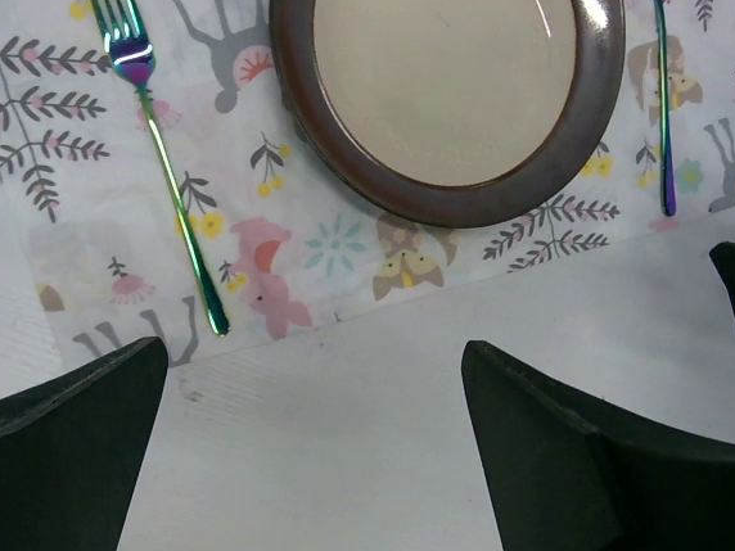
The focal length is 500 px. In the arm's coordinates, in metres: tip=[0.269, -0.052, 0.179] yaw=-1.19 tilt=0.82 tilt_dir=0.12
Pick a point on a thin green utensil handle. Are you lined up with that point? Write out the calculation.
Thin green utensil handle: at (216, 315)
Going straight down, the gripper lands at: (253, 292)
Gap right in the picture ≈ -0.023 m
Gap up in the picture ≈ -0.014 m
Picture right, in the arm's axes = (cos(yaw), sin(yaw)) = (cos(-1.19), sin(-1.19)) = (0.372, -0.928)
Picture up, in the arm's axes = (-sin(yaw), cos(yaw)) = (0.928, 0.372)
Move = gap right · picture right + gap up · picture up = -0.023 · (0.372, -0.928) + (-0.014) · (0.928, 0.372) = (-0.022, 0.016) m
Target = tip + move = (0.269, -0.052) + (-0.022, 0.016) = (0.247, -0.036) m
Distance to move = √((-0.022)² + 0.016²) = 0.027 m
Lined up (within 0.02 m)? 0.027 ≥ 0.02, so no
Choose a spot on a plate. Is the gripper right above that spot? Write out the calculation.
Plate: at (456, 96)
Going straight down, the gripper lands at: (253, 292)
Gap right in the picture ≈ 0.131 m
Gap up in the picture ≈ 0.124 m
Picture right, in the arm's axes = (cos(yaw), sin(yaw)) = (cos(-1.19), sin(-1.19)) = (0.372, -0.928)
Picture up, in the arm's axes = (-sin(yaw), cos(yaw)) = (0.928, 0.372)
Move = gap right · picture right + gap up · picture up = 0.131 · (0.372, -0.928) + 0.124 · (0.928, 0.372) = (0.164, -0.075) m
Target = tip + move = (0.269, -0.052) + (0.164, -0.075) = (0.433, -0.127) m
Distance to move = √(0.164² + (-0.075)²) = 0.180 m
Lined up (within 0.02 m)? 0.180 ≥ 0.02, so no
